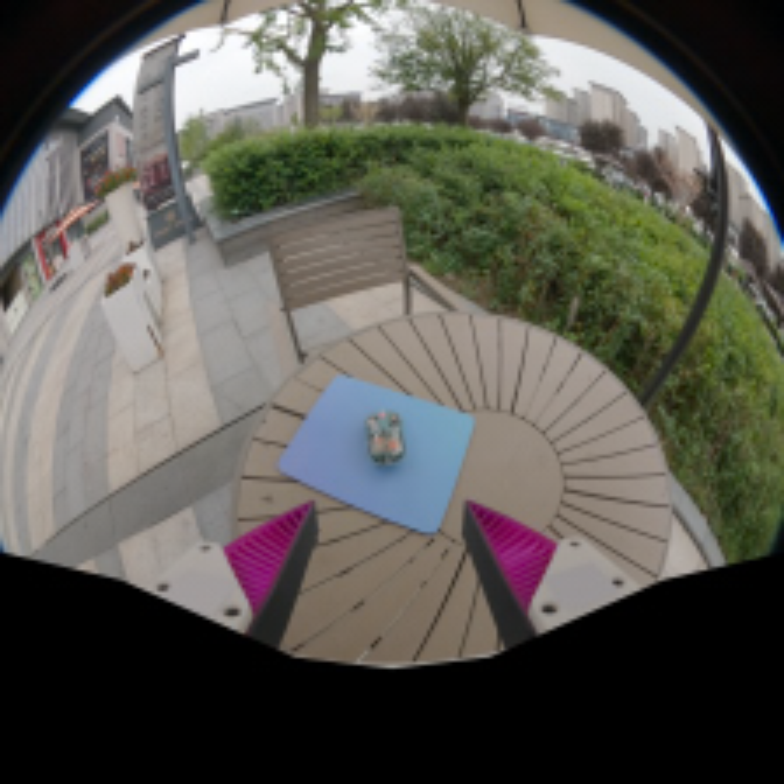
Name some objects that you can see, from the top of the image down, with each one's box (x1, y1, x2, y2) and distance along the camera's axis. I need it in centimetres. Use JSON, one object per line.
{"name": "brown slatted chair", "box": [270, 206, 455, 360], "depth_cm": 97.1}
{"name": "white planter", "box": [122, 242, 164, 322], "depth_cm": 199.4}
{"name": "blue mat", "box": [280, 378, 472, 532], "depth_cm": 46.6}
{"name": "small patterned figurine", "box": [368, 410, 406, 466], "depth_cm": 43.8}

